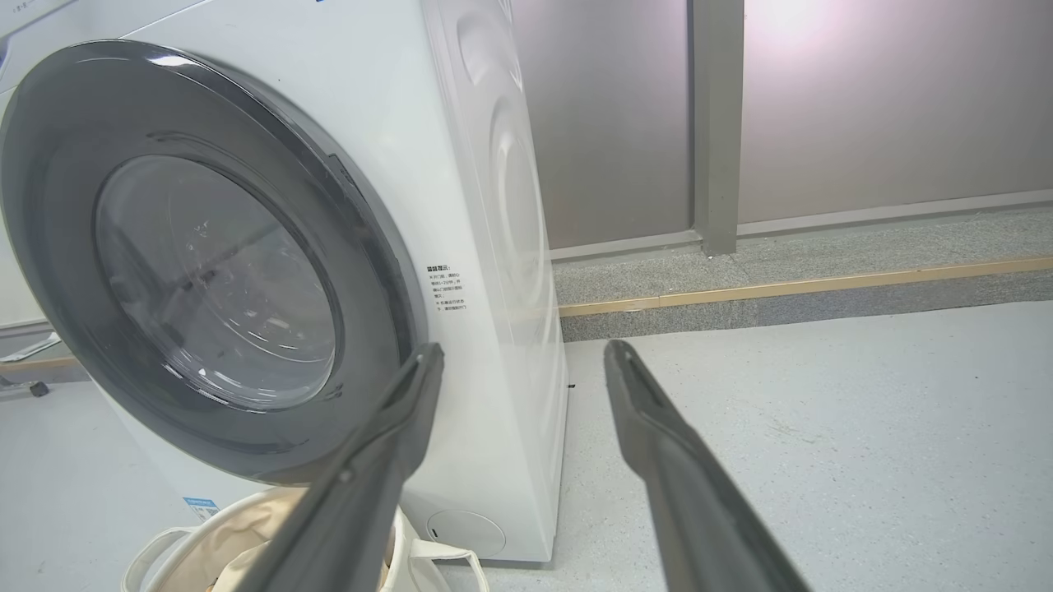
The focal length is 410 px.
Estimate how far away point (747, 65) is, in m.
1.07
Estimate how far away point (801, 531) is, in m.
0.57
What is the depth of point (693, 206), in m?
1.28
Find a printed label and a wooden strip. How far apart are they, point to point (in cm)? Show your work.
Printed label: pixel (444, 278), depth ~ 39.0 cm
Wooden strip: pixel (974, 270), depth ~ 92.2 cm
Offset in the image plane ~ 115.9 cm
Depth offset = 92.2 - 39.0 = 53.2 cm
Total distance = sqrt(offset in the image plane**2 + depth offset**2) = sqrt(115.9**2 + 53.2**2) = 127.5 cm
